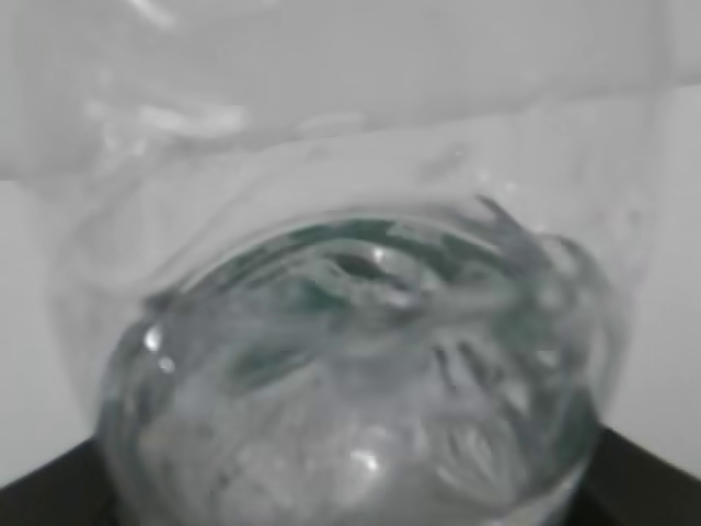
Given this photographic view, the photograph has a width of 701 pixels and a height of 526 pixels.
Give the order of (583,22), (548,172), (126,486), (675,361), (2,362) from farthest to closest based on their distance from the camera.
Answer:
(583,22) → (548,172) → (2,362) → (675,361) → (126,486)

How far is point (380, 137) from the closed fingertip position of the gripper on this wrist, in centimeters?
23.3

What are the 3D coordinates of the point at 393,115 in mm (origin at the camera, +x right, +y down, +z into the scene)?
(27, -83, 350)

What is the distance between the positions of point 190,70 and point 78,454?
311 mm

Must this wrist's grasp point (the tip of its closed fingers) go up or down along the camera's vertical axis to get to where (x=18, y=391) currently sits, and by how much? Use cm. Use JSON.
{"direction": "down", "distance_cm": 3.0}

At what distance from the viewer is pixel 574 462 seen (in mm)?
87

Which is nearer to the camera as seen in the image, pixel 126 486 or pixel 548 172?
pixel 126 486

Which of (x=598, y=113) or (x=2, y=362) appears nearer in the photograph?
(x=2, y=362)

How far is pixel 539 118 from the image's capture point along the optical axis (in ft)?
1.005

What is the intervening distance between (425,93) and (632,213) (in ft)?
0.526

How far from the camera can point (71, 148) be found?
1.244 ft

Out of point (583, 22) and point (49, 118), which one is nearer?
point (583, 22)

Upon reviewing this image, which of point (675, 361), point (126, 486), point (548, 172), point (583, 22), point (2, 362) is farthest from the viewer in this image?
point (583, 22)

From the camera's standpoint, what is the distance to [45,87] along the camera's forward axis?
0.359 m

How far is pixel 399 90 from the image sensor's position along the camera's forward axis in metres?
0.339

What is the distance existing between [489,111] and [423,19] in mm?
72

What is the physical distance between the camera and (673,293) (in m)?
0.181

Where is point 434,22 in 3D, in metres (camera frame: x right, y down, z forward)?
(0.047, -0.128, 0.314)

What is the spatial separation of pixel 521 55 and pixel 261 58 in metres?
0.158

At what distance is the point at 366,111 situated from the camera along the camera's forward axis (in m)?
0.351

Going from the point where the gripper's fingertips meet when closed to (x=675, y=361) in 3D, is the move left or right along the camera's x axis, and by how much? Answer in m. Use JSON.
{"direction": "right", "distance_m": 0.096}

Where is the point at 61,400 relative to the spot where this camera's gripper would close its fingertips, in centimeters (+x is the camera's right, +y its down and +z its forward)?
(-10.4, 3.1, 7.4)

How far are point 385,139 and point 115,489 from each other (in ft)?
0.906

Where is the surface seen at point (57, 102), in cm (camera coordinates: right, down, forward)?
(-19.9, -9.5, 36.5)

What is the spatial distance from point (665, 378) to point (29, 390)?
21.7 centimetres

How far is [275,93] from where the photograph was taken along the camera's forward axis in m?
0.349

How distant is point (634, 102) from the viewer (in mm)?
299
